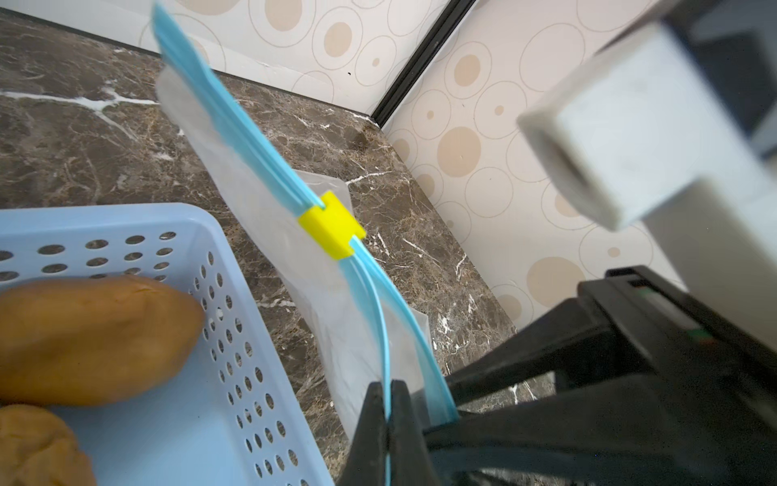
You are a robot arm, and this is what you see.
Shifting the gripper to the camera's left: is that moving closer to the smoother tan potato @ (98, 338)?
Yes
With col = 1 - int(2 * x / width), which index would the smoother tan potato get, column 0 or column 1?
Column 1
